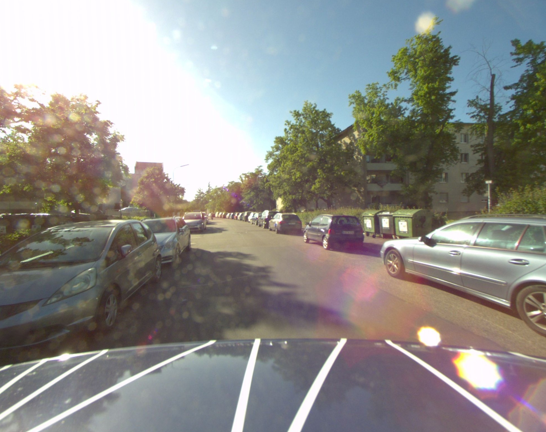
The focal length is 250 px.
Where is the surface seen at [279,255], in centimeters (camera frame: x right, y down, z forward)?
(24, 151, 986)

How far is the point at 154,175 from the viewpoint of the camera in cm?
3004

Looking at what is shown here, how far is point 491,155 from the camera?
72.9ft

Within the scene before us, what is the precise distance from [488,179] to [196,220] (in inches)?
948

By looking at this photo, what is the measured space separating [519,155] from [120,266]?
27060 mm

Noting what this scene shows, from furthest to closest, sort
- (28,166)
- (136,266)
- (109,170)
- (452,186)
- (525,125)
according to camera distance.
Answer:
(452,186) → (525,125) → (109,170) → (28,166) → (136,266)

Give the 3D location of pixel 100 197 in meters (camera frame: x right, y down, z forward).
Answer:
(-13.52, -1.46, 19.04)

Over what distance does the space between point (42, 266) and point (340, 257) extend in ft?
28.1

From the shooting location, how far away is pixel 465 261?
14.1ft

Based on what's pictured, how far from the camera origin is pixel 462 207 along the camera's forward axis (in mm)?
37113

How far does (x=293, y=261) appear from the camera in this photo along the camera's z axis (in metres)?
8.80

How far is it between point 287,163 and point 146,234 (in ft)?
114

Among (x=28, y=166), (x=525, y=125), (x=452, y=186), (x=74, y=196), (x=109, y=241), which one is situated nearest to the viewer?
(x=109, y=241)

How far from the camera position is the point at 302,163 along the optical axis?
118 feet

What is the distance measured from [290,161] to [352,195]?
33.9 feet

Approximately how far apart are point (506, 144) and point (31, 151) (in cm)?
3516

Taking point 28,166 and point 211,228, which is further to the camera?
point 211,228

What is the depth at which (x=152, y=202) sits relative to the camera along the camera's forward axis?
30427mm

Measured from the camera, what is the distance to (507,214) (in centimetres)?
809

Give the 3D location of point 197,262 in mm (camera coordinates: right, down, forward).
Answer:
(-2613, 1600, 8636)

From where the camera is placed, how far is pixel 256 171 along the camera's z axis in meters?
65.8

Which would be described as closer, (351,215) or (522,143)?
(351,215)

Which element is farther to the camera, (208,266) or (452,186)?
(452,186)
